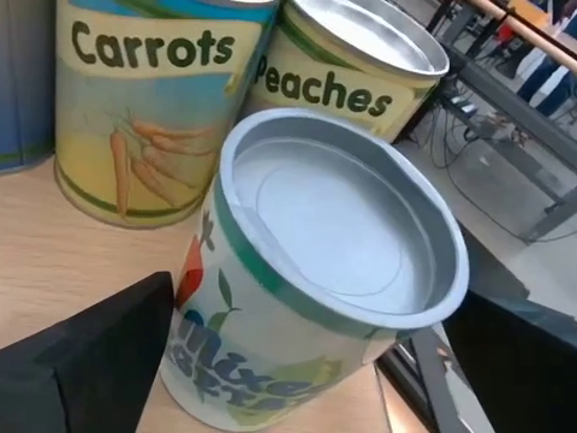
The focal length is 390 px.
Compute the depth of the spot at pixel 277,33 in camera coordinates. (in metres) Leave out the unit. 0.128
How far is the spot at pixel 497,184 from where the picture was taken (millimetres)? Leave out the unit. 2304
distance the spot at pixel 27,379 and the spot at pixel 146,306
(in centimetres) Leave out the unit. 3.4
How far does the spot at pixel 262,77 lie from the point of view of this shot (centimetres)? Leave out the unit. 13.8
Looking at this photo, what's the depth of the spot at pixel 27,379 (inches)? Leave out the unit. 2.0
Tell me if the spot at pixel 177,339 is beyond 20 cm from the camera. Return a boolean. false
